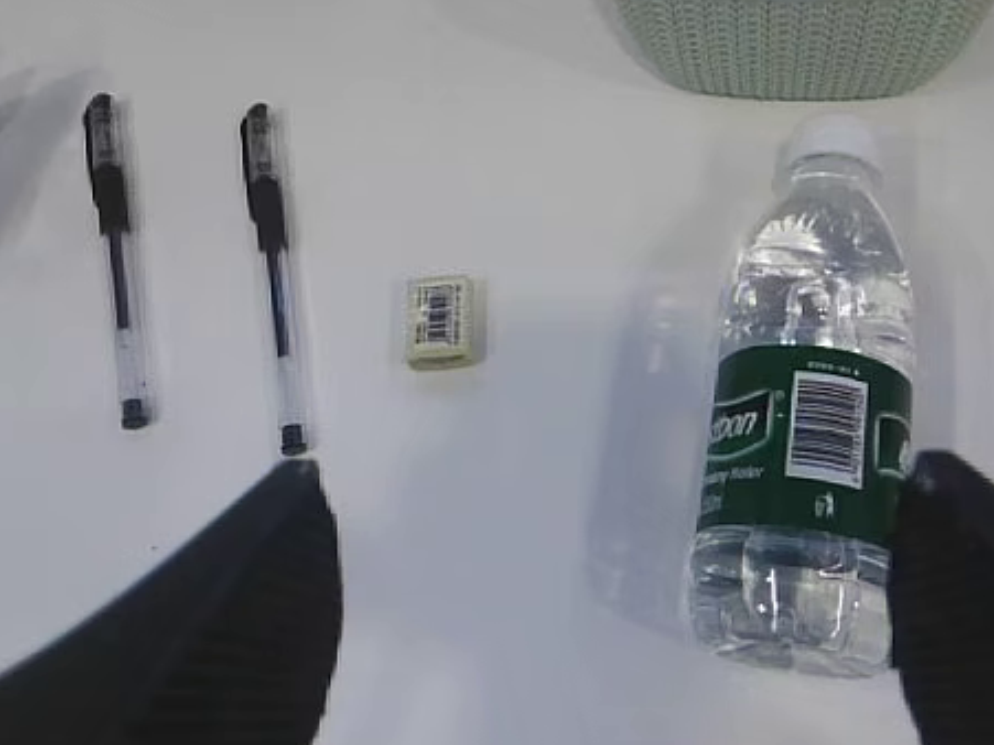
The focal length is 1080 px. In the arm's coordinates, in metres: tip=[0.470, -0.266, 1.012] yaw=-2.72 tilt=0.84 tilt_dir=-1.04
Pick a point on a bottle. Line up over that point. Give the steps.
Bottle: at (809, 413)
Going straight down, the gripper lands at: (683, 640)
Offset right in the picture ≈ 0.039 m
Offset up in the picture ≈ 0.056 m
Picture right, in the arm's axes = (cos(yaw), sin(yaw)) = (cos(-2.72), sin(-2.72)) = (-0.912, -0.409)
Picture up, in the arm's axes = (-sin(yaw), cos(yaw)) = (0.409, -0.912)
Move = offset right * picture right + offset up * picture up = 0.039 * (-0.912, -0.409) + 0.056 * (0.409, -0.912) = (-0.013, -0.067) m
Goal = tip + move = (0.470, -0.266) + (-0.013, -0.067) = (0.457, -0.333) m
Length of the move = sqrt((-0.013)^2 + (-0.067)^2) = 0.068 m
Lined up before the move (within 0.02 m)? 0.068 >= 0.02, so no
